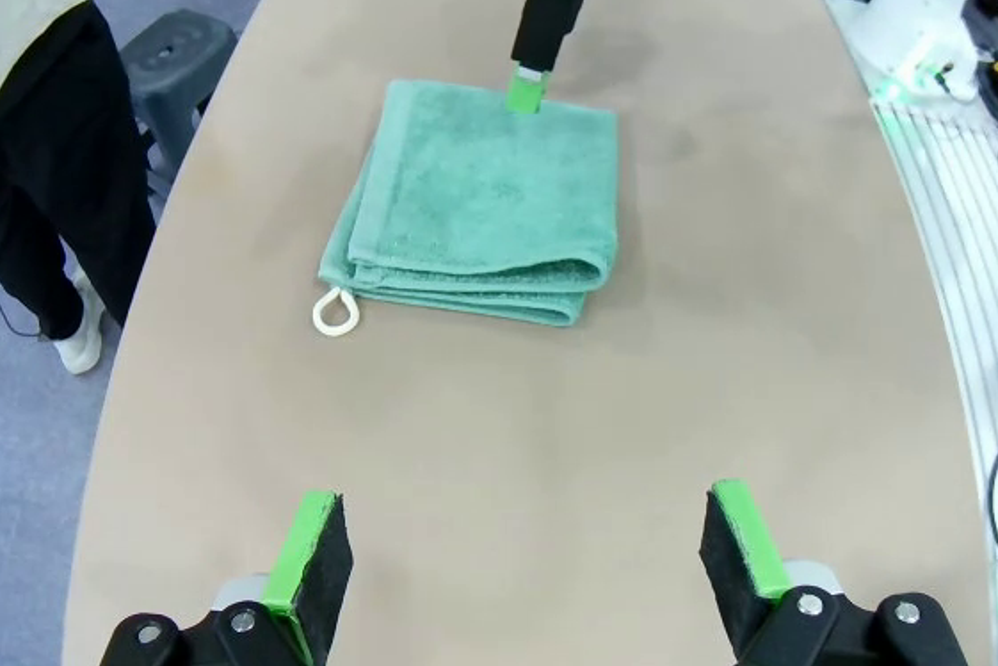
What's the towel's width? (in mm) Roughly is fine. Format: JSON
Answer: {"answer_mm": 176}
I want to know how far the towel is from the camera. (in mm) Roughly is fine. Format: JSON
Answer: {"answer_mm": 433}
